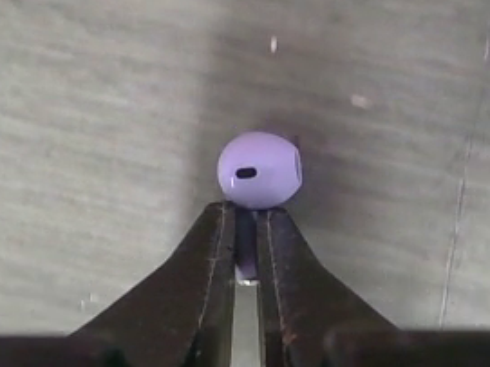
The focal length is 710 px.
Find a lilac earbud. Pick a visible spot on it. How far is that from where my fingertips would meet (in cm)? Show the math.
Where the fingertips would meet: at (245, 222), depth ≈ 14.9 cm
Lilac earbud: at (259, 165), depth ≈ 13.9 cm
Forward = object depth − fingertip depth = 13.9 − 14.9 = -1.0 cm
Right of the fingertips ≈ 0.3 cm
Down from the fingertips ≈ -1.2 cm
Total distance = √(forward² + right² + down²) = √((-1.0)² + 0.3² + (-1.2)²) = 1.6 cm
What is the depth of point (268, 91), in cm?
14.8
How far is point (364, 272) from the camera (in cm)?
15.3
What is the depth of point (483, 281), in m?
0.151
